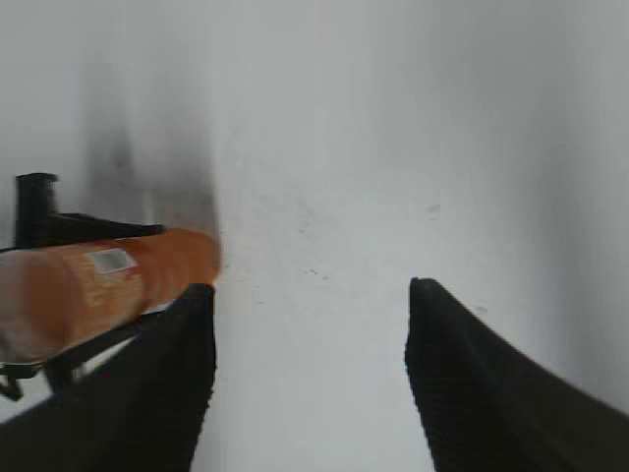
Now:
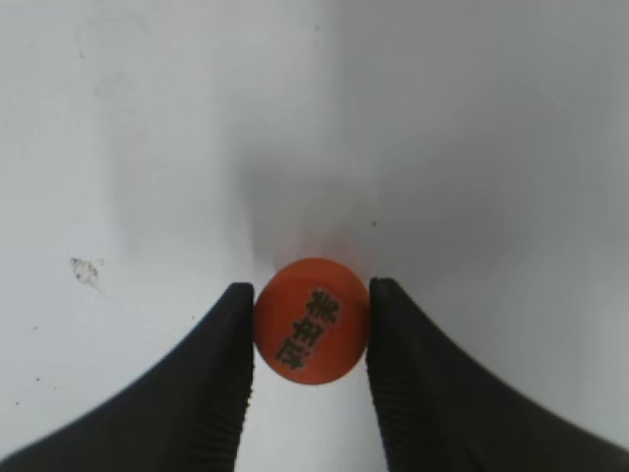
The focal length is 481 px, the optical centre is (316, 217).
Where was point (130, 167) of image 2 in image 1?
[483, 266]
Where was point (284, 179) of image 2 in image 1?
[543, 271]
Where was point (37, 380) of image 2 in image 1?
hidden
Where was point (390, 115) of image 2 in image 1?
[584, 249]
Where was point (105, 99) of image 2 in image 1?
[477, 243]
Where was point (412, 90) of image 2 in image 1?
[592, 241]
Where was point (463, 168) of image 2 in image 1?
[613, 267]
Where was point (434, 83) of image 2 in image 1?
[600, 238]
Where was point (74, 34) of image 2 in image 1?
[469, 223]
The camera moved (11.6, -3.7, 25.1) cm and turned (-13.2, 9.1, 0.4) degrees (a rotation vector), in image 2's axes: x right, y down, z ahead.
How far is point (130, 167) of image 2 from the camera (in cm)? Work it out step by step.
In image 1: (483, 266)
Lens distortion: small
Corrected for the turn = (483, 266) rotated by (13.2, -9.1, -0.4) degrees = (401, 154)
Shift in x = 401 - 130 = 271 px
Pixels from centre = 401 - 316 = 85 px
Depth = (focal length × move right - pixels from centre × move ahead) / shift = (481 × 11.6 - 85 × 25.1) / 271 = (5579.6 - 2133.5) / 271 = 3446.1 / 271 = 12.7 cm
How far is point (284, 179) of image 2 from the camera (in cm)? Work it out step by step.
In image 1: (543, 271)
Lens distortion: small
Corrected for the turn = (543, 271) rotated by (13.2, -9.1, -0.4) degrees = (455, 158)
Shift in x = 455 - 284 = 171 px
Pixels from centre = 455 - 316 = 139 px
Depth = (focal length × move right - pixels from centre × move ahead) / shift = (481 × 11.6 - 139 × 25.1) / 171 = (5579.6 - 3488.9) / 171 = 2090.7 / 171 = 12.2 cm
